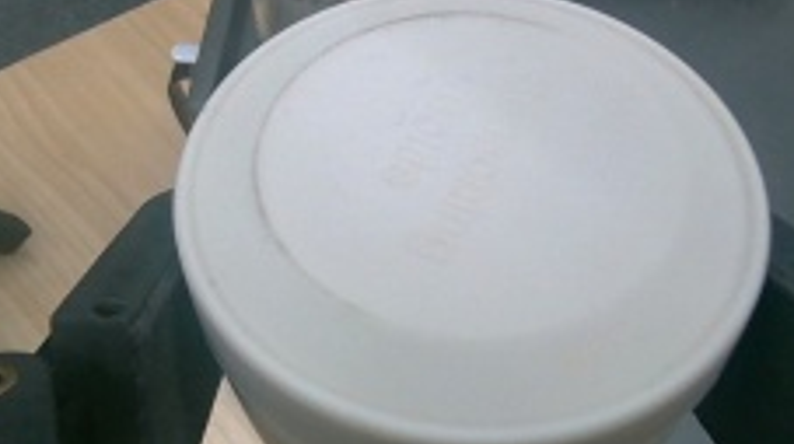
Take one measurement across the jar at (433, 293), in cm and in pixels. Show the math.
Physical size ≈ 4.9 cm
Edges: (194, 293), (757, 293)
Size in the image = 757 - 194 = 563 px
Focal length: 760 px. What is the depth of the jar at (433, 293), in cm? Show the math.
Depth = focal length · physical size / size in the image = 760 · 4.9 / 563 = 6.6 cm
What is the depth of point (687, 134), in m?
0.078
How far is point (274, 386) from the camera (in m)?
0.062
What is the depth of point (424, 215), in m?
0.072
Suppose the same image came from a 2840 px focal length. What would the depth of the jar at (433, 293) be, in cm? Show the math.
Depth = focal length · physical size / size in the image = 2840 · 4.9 / 563 = 24.7 cm
